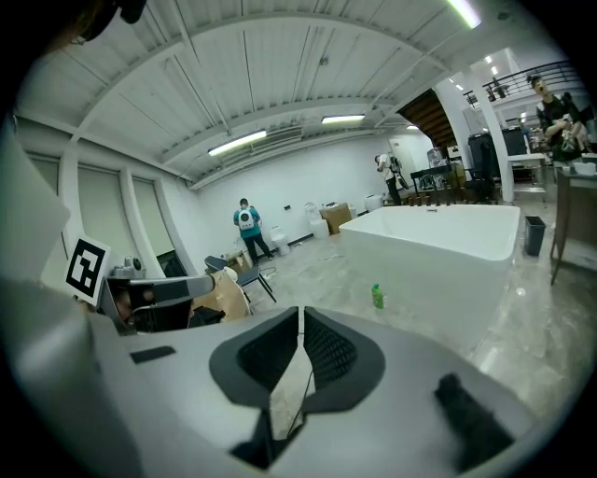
- Is the bottle at 377,297 set back farther from the camera than the spot at pixel 376,173? Reply YES or NO.
- NO
- What is the Euclidean distance between the bottle at 377,297 and the spot at pixel 253,223?
- 2.91 m or so.
- Between the spot at pixel 253,223 and the spot at pixel 319,207, which is further from where the shot was taken?
- It would be the spot at pixel 319,207.
- How far apart are the spot at pixel 376,173 and the spot at pixel 410,194 in real space, point to point?
- I get 1.49 m.
- Give me the range from the camera to the spot at pixel 343,272.
- Its depth is about 1.73 m.
- Depth estimate for the spot at pixel 410,194, please.
- Close to 3.43 m.
- The spot at pixel 294,243 is how far from the camera?
- 4.20 m or so.
